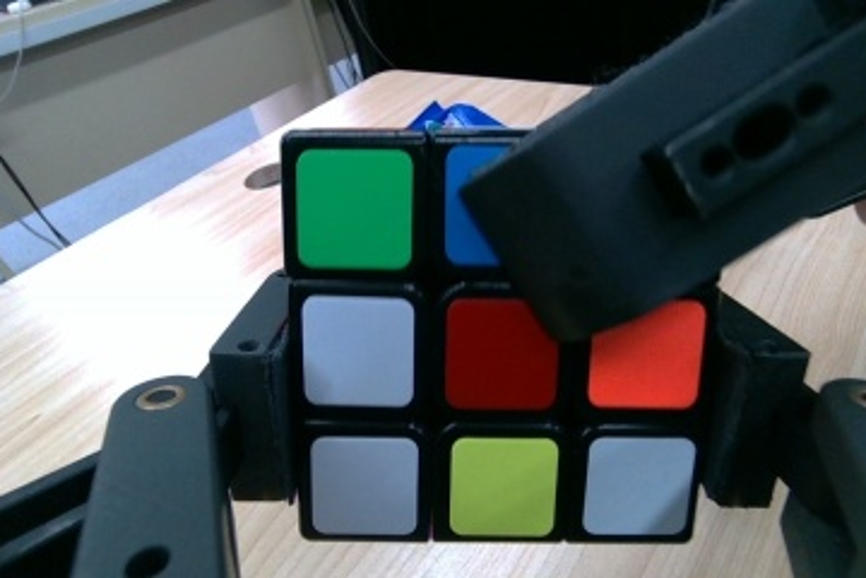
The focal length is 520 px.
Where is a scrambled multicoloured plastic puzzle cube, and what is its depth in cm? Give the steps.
Pixel: (484, 432)
Opposite edges: (289, 335), (708, 335)
Apparent size = 708 - 289 = 419 px
Actual size ≈ 6.1 cm
Distance from the camera = focal length × actual size / apparent size = 520 × 6.1 / 419 = 7.6 cm
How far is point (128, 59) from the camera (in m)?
1.404
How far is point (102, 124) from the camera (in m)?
1.403
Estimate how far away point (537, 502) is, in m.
0.080
